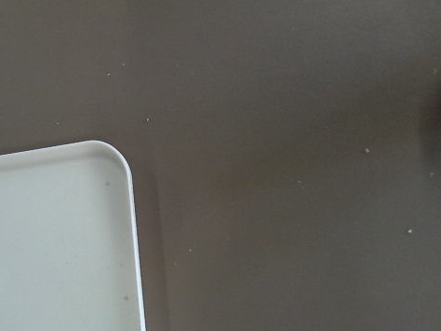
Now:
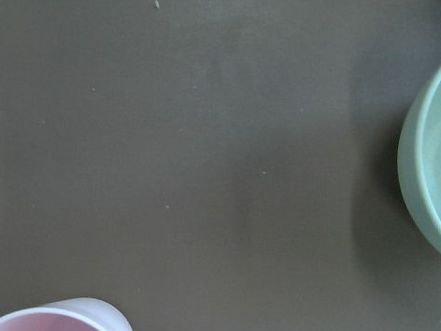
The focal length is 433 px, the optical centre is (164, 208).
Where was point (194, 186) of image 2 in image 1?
out of view
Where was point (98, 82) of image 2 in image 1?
out of view
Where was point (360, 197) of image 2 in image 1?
out of view
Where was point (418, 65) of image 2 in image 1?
out of view
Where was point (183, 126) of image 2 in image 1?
out of view
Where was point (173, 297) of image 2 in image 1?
out of view
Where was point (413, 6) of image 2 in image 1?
out of view
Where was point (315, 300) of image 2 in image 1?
out of view
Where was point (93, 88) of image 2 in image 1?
out of view
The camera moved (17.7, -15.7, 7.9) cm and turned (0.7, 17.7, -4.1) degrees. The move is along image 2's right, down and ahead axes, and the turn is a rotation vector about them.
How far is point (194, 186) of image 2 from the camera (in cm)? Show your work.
Match in image 1: out of view, so can't triangulate
Depth by eye ≈ 25.0 cm
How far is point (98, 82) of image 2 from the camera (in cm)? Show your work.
Match in image 1: out of view, so can't triangulate
Depth by eye ≈ 25.4 cm
